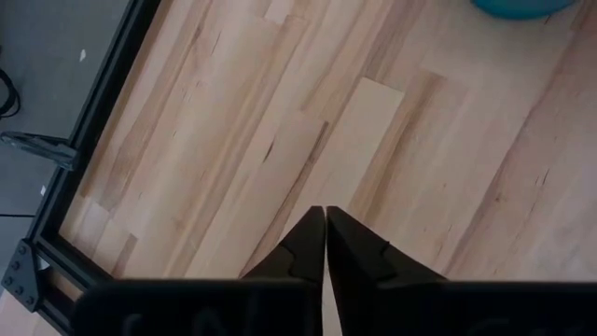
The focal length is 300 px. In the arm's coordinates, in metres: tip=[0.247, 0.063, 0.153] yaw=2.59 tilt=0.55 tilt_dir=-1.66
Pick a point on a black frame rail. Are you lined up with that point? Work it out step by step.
Black frame rail: at (72, 175)
Spot straight below the gripper: (363, 217)
Gap right in the image ≈ -0.332 m
Gap up in the image ≈ 0.047 m
Image right, in the arm's axes = (cos(yaw), sin(yaw)) = (cos(2.59), sin(2.59)) = (-0.852, 0.524)
Image up, in the arm's axes = (-sin(yaw), cos(yaw)) = (-0.524, -0.852)
Move = gap right · image right + gap up · image up = -0.332 · (-0.852, 0.524) + 0.047 · (-0.524, -0.852) = (0.258, -0.214) m
New position = tip + move = (0.247, 0.063) + (0.258, -0.214) = (0.505, -0.151) m
Length of the move = √(0.258² + (-0.214)²) = 0.335 m
Lined up (within 0.02 m)? 0.335 ≥ 0.02, so no
